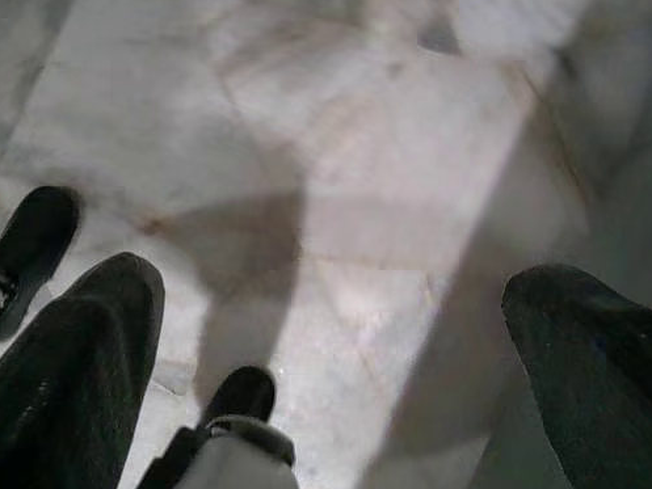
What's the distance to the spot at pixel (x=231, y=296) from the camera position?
about 64.3 centimeters

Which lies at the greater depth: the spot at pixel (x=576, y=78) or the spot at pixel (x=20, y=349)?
the spot at pixel (x=576, y=78)

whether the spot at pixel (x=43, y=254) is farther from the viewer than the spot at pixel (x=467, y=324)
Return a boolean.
false

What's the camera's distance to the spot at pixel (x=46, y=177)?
about 61.7 centimeters

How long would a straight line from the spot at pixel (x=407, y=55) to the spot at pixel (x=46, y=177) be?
about 47.1 centimeters

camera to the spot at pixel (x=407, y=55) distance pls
about 69.0 centimeters

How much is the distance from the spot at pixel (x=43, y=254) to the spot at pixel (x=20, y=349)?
about 58.6 centimeters

